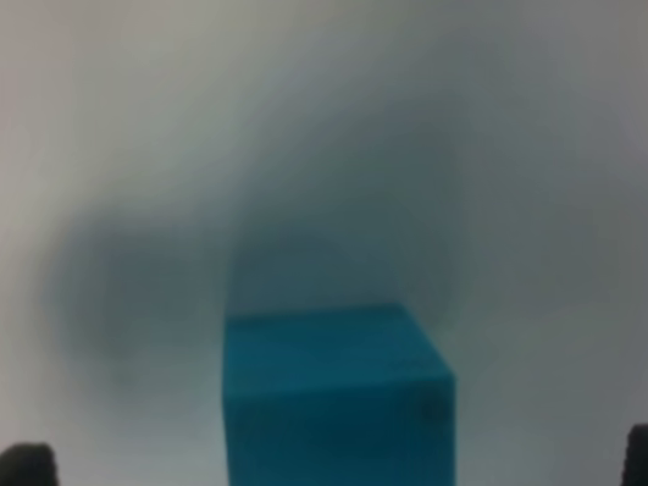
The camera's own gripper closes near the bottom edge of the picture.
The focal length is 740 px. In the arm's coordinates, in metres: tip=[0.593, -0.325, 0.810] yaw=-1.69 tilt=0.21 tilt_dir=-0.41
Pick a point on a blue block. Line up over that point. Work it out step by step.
Blue block: pixel (339, 398)
Spot straight below the gripper: (320, 455)
Error right in the picture ~ 0.004 m
Error up in the picture ~ 0.010 m
Picture right, in the arm's axes = (cos(yaw), sin(yaw)) = (cos(-1.69), sin(-1.69)) = (-0.119, -0.993)
Picture up, in the arm's axes = (-sin(yaw), cos(yaw)) = (0.993, -0.119)
Move = error right * picture right + error up * picture up = 0.004 * (-0.119, -0.993) + 0.010 * (0.993, -0.119) = (0.009, -0.005) m
Target = tip + move = (0.593, -0.325) + (0.009, -0.005) = (0.602, -0.330) m
Length of the move = sqrt(0.009**2 + (-0.005)**2) = 0.010 m
Lined up before moving (within 0.02 m)? 0.010 < 0.02, so yes
